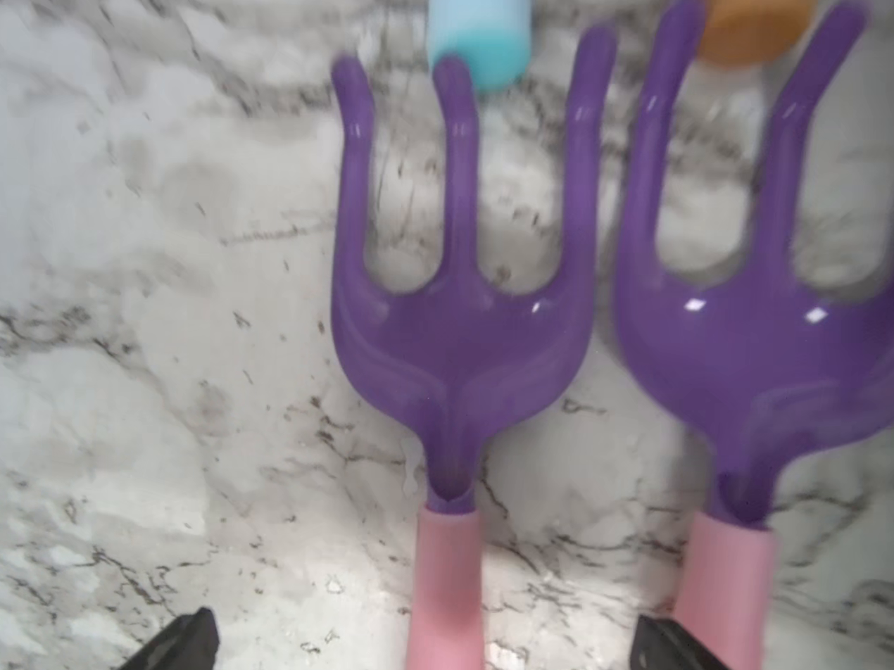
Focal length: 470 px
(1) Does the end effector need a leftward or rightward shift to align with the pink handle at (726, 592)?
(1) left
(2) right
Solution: 2
